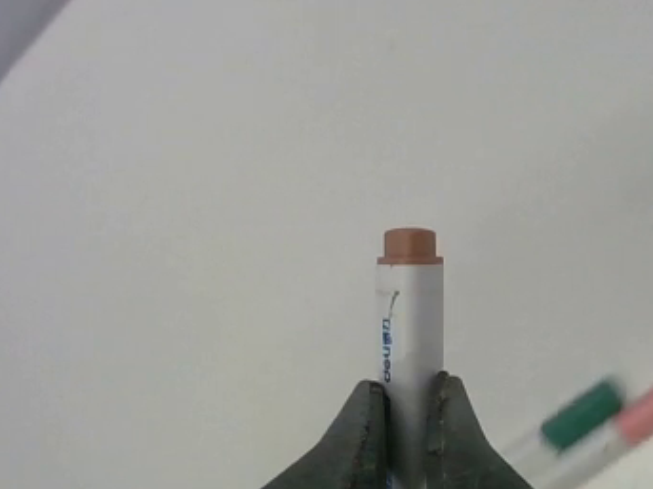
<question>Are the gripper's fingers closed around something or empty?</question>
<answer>The fingers are closed around a white cylindrical object.</answer>
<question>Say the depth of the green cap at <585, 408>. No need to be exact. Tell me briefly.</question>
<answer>Somewhere near 25 cm.</answer>
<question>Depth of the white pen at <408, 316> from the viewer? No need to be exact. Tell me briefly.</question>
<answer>About 13 cm.</answer>
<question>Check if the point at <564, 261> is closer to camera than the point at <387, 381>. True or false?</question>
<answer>false</answer>
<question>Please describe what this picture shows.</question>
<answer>A dark two-fingered gripper holds a white marker-like object with a brown end above a pale surface, while two similar objects with green and pink ends lie at the lower right.</answer>
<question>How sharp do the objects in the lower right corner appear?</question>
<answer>Blurry and out of focus.</answer>
